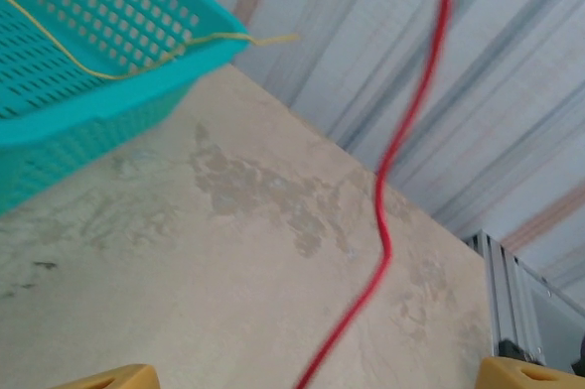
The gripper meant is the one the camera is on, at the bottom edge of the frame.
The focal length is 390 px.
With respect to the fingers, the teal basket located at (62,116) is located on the left.
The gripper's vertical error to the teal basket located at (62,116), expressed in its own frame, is 4.6cm up.
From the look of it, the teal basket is 16.6cm from the camera.
